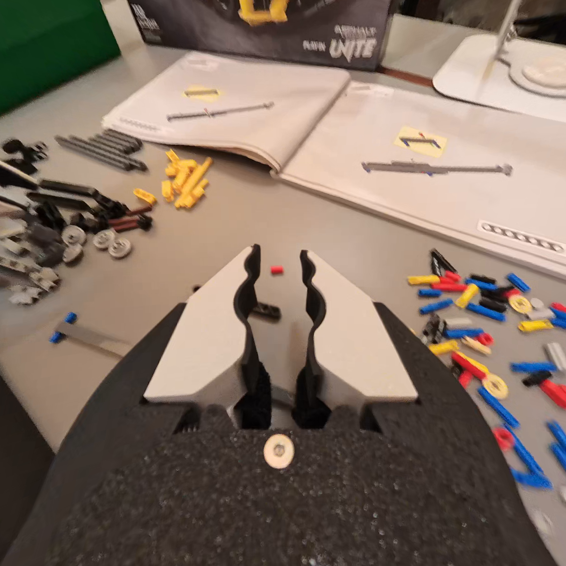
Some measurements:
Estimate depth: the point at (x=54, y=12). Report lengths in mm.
approximately 321 mm
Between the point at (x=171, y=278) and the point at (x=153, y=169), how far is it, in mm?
approximately 146 mm
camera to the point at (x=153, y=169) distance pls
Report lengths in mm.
approximately 273 mm
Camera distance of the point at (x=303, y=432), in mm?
approximately 53 mm
